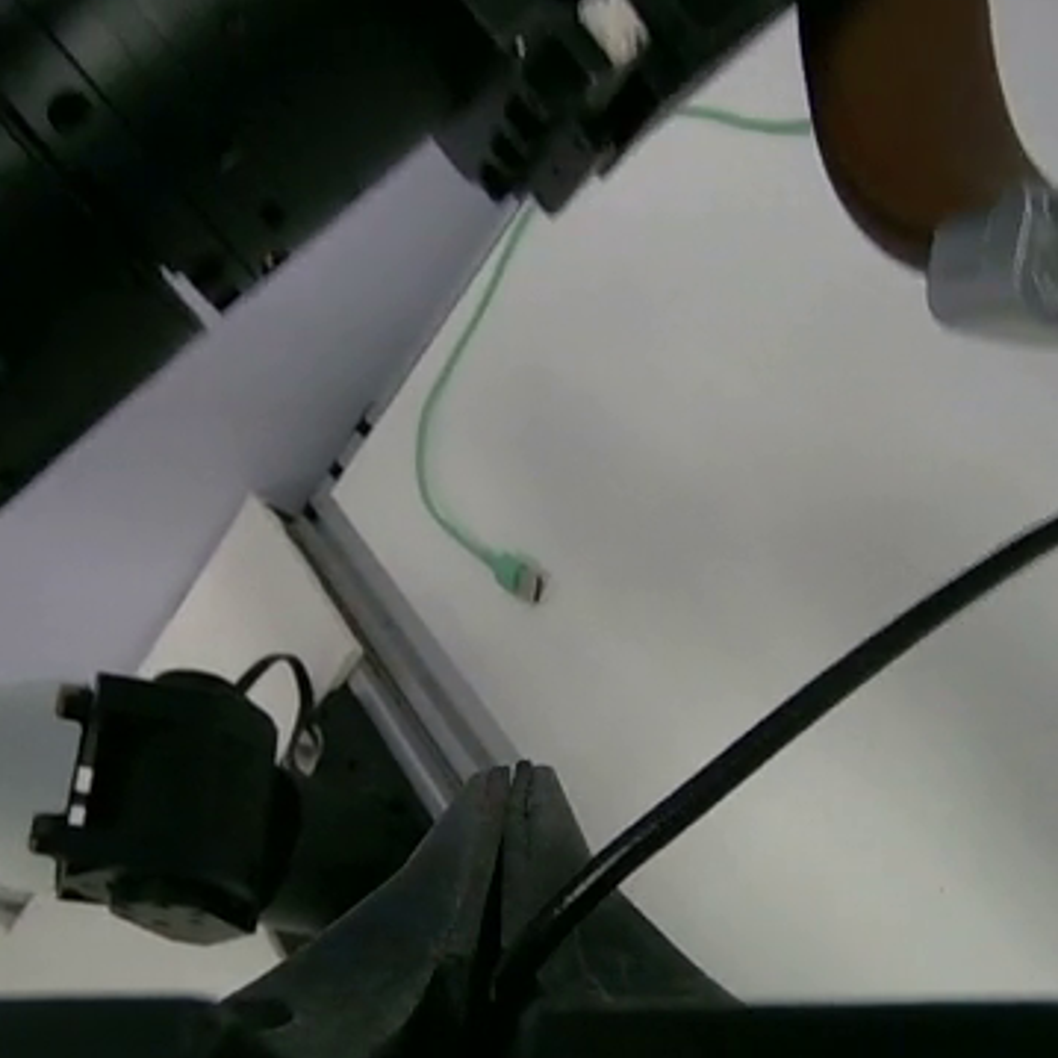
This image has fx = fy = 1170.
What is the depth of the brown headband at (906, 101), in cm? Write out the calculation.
Actual span ≈ 3.2 cm
Endpoints: (813, 121), (1001, 82)
Span in the image = √((1001 − 813)² + (121 − 82)²) = 192 px
Distance from the camera = focal length × actual span / span in the image = 1170 × 3.2 / 192 = 19.5 cm
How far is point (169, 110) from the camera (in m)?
0.163
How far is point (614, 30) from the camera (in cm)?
16.2
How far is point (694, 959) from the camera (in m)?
0.378
